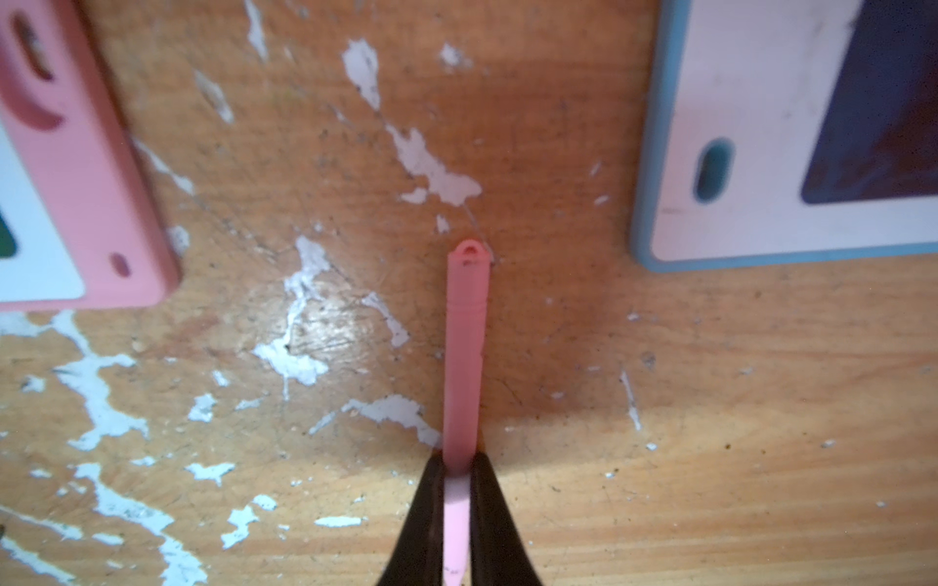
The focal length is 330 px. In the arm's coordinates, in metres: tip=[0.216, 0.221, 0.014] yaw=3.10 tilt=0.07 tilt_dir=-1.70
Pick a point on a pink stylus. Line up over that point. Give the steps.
Pink stylus: pixel (467, 273)
Spot straight below the gripper: (462, 471)
Offset right in the picture ≈ 0.001 m
Offset up in the picture ≈ 0.059 m
Picture right, in the arm's axes = (cos(yaw), sin(yaw)) = (cos(3.10), sin(3.10)) = (-0.999, 0.042)
Picture up, in the arm's axes = (-sin(yaw), cos(yaw)) = (-0.042, -0.999)
Move = offset right × picture right + offset up × picture up = 0.001 × (-0.999, 0.042) + 0.059 × (-0.042, -0.999) = (-0.003, -0.059) m
Target = tip + move = (0.216, 0.221) + (-0.003, -0.059) = (0.213, 0.162) m
Length of the move = √((-0.003)² + (-0.059)²) = 0.059 m
Lined up to begin with (within 0.02 m)? 0.059 ≥ 0.02, so no
